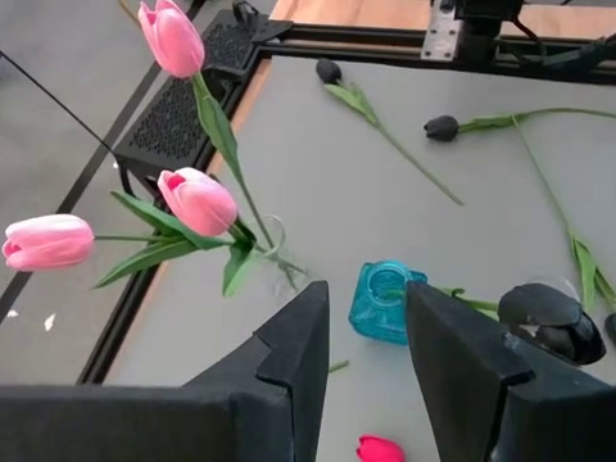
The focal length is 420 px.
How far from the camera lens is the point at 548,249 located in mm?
481

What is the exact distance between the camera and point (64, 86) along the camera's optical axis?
2259 mm

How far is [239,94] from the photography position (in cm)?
69.7

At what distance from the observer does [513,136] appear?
0.565 m

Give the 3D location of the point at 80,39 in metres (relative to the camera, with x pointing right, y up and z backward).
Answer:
(-1.309, 1.104, -2.453)

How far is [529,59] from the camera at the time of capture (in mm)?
606

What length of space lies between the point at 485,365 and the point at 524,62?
67.9 cm

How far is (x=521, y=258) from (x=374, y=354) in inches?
8.29

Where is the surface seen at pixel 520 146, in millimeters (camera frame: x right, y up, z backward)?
(291, 115, -555)

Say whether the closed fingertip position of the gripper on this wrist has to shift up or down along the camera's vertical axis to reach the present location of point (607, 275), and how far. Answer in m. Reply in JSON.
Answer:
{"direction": "down", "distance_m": 0.030}

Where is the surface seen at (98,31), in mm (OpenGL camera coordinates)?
(-1214, 1156, -2466)

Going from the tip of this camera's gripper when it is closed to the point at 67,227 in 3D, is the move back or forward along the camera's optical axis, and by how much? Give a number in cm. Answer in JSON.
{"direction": "forward", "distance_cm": 14.6}

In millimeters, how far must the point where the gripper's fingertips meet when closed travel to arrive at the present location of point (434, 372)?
28

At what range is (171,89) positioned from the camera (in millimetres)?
1180

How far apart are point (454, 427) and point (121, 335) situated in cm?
53.4

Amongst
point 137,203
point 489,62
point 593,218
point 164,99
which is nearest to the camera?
point 137,203

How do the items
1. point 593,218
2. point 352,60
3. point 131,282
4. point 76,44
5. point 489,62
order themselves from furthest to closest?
1. point 76,44
2. point 352,60
3. point 489,62
4. point 131,282
5. point 593,218

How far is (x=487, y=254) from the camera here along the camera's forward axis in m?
0.493

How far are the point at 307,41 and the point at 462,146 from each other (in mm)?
346

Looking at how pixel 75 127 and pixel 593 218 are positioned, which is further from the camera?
pixel 75 127

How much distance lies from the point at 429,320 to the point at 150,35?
0.251 m

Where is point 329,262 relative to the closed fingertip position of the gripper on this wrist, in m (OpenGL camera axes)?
(0.012, -0.020, -0.421)

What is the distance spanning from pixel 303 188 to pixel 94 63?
7.353 ft

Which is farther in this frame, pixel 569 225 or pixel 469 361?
pixel 569 225

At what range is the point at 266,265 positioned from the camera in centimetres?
54.5

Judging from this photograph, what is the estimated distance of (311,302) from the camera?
0.300 ft
